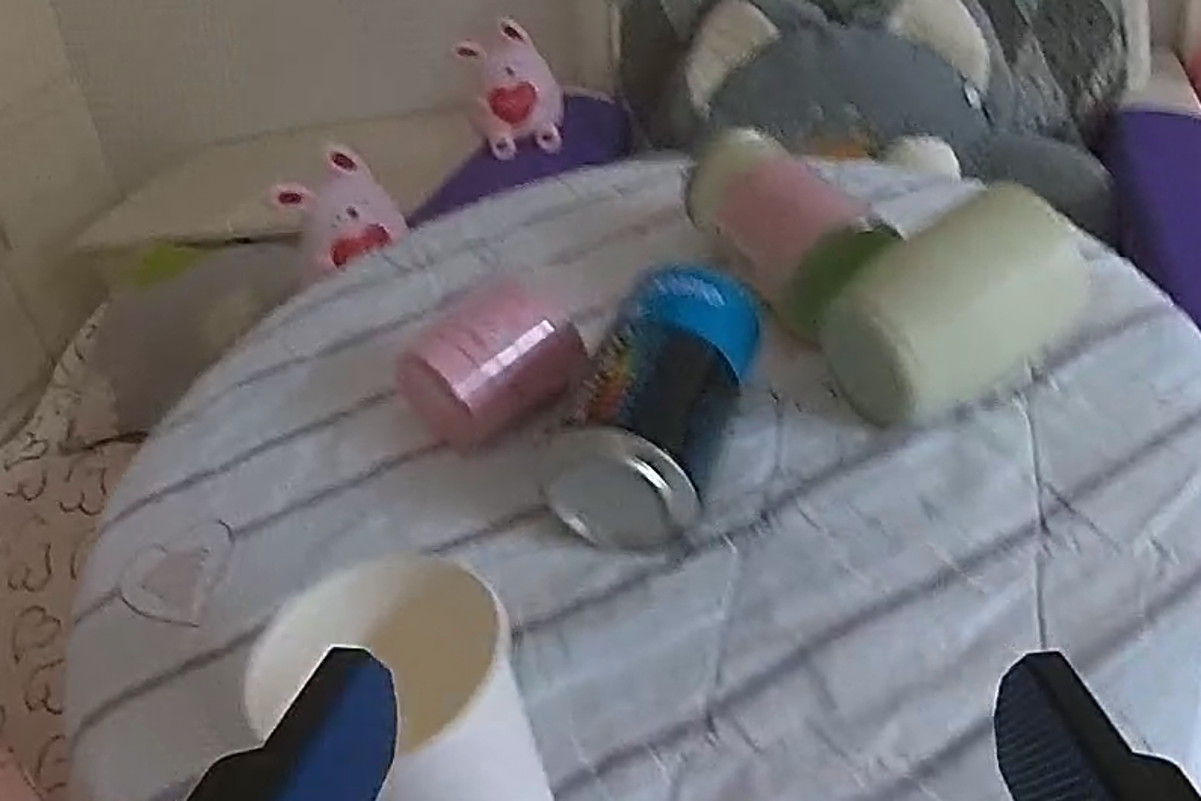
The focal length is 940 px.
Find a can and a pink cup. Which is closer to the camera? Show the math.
Can: at (636, 446), depth ≈ 32.1 cm
Pink cup: at (502, 351), depth ≈ 40.0 cm
Comparison: 32.1 < 40.0
Closer: can
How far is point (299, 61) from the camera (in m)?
1.608
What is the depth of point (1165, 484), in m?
0.334
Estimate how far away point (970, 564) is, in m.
0.321
